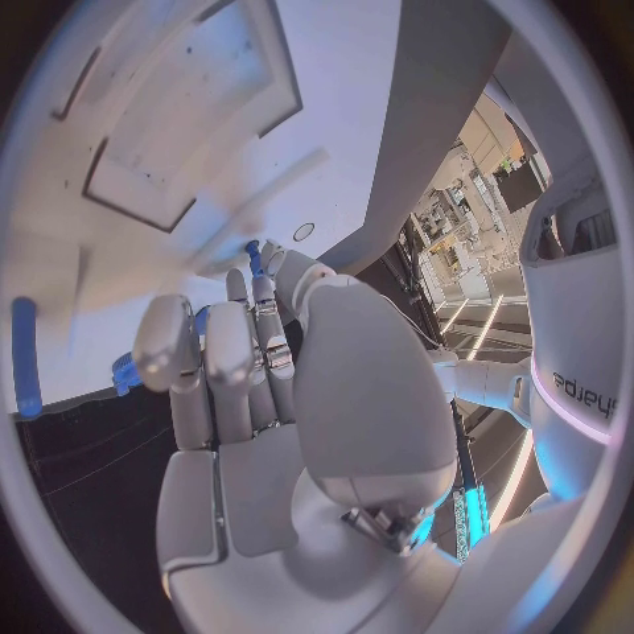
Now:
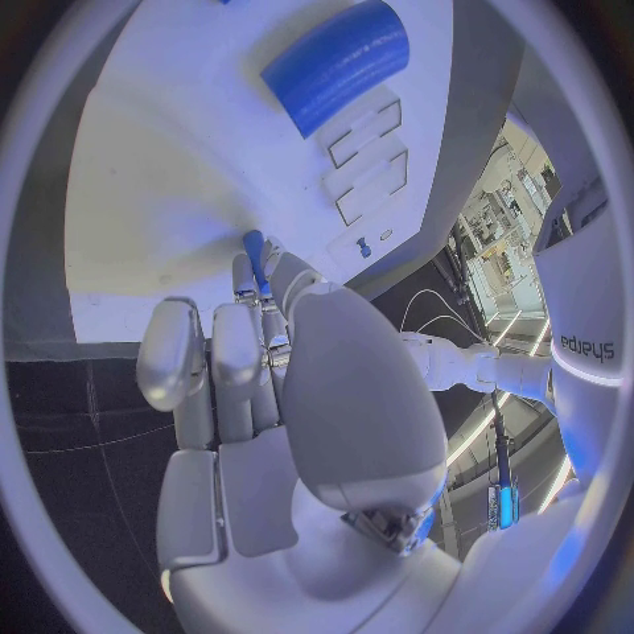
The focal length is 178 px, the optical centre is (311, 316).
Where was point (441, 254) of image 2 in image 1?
[392, 251]
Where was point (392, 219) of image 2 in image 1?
[312, 207]
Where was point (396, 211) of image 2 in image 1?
[317, 192]
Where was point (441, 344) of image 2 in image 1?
hidden
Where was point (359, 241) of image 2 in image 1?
[249, 247]
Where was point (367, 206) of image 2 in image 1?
[208, 178]
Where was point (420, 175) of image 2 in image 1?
[358, 122]
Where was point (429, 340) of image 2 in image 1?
hidden
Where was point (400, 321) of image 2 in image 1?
hidden
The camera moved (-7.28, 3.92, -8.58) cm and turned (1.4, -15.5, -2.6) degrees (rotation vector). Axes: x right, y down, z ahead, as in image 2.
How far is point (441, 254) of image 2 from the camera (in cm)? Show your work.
Match in image 1: (392, 251)
Lens distortion: too large to triangulate
Depth ~ 65.4 cm
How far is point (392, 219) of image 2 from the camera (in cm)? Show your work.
Match in image 1: (312, 207)
Lens distortion: too large to triangulate
Depth ~ 21.9 cm
